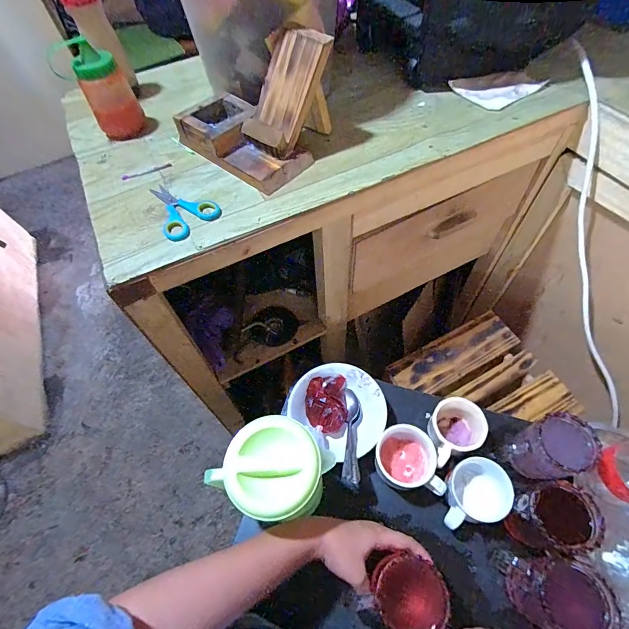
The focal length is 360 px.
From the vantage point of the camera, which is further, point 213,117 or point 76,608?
point 213,117

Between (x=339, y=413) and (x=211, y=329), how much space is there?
29.5 centimetres

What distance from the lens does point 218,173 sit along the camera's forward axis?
53.3 cm

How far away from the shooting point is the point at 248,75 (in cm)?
56.0

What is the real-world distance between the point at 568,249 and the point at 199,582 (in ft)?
2.742

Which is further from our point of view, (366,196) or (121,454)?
(121,454)

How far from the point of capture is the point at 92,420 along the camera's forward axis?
144.9 cm

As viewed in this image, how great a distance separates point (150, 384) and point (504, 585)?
138.5 centimetres

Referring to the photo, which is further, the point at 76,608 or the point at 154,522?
the point at 154,522

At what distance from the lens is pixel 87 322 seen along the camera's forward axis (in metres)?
1.681

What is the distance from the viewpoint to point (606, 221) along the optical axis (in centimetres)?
66.3

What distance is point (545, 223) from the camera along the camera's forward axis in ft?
2.470

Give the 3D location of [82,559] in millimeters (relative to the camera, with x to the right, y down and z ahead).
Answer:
(-779, 822, 1208)

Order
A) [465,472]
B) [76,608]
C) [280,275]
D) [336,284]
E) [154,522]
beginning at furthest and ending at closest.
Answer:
1. [154,522]
2. [280,275]
3. [336,284]
4. [465,472]
5. [76,608]

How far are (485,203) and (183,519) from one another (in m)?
1.305

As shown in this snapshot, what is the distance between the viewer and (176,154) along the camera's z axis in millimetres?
574

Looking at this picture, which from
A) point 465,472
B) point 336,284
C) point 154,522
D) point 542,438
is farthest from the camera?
point 154,522

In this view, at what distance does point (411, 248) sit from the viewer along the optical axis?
67.5 centimetres

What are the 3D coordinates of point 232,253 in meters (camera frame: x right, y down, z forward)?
(-0.108, -0.081, 0.476)

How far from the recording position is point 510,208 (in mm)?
763

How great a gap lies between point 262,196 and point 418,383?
510mm

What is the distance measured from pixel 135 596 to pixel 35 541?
1304mm

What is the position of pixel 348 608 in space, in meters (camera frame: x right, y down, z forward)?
(0.046, 0.397, 0.486)
